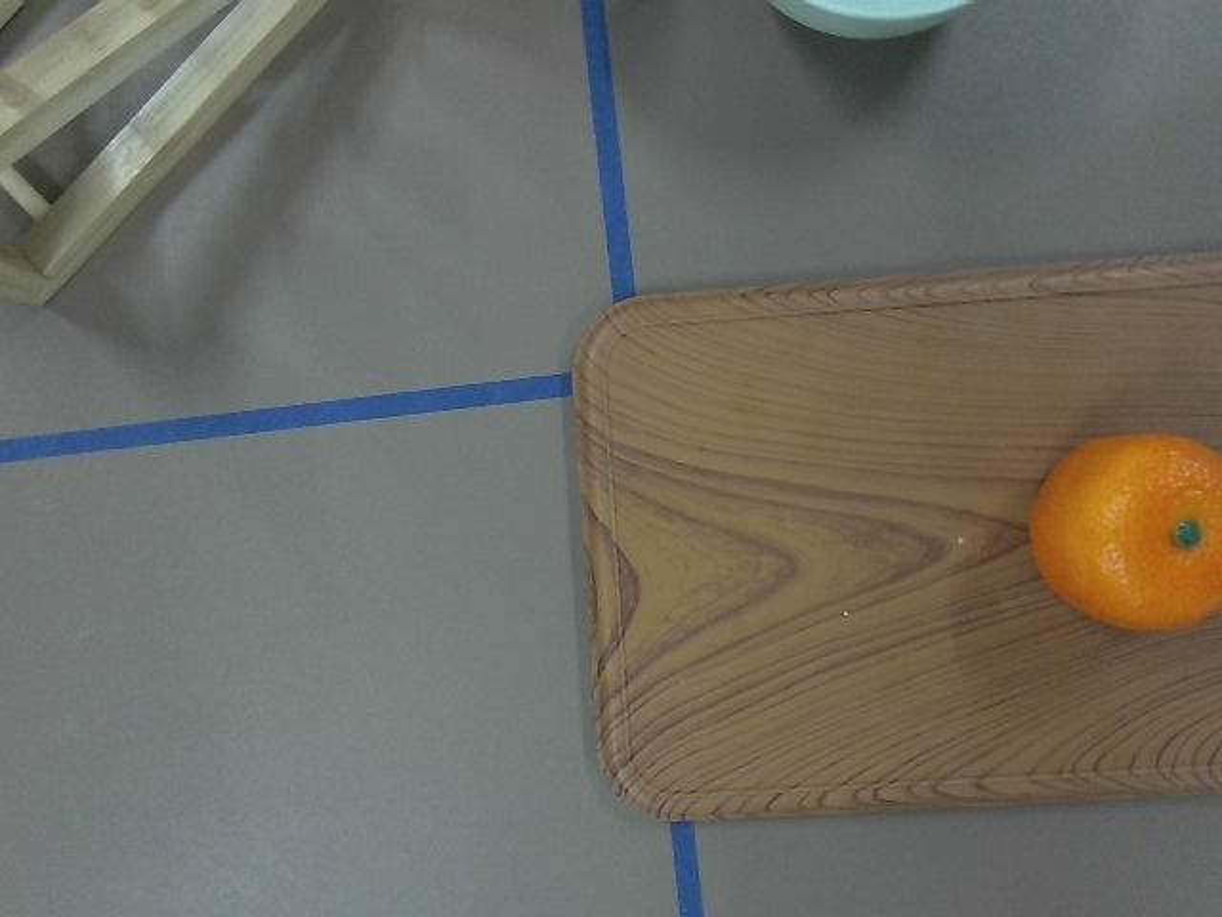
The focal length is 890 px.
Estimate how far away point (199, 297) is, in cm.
38.6
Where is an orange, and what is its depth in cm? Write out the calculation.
Location: (1131, 533)
Edge pixels: (1125, 436), (1125, 629)
Size in pixels = 629 - 436 = 193 px
True size ≈ 6.9 cm
Depth = focal length · true size / size in pixels = 890 · 6.9 / 193 = 31.8 cm
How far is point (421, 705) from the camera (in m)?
0.379
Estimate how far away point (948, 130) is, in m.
0.372
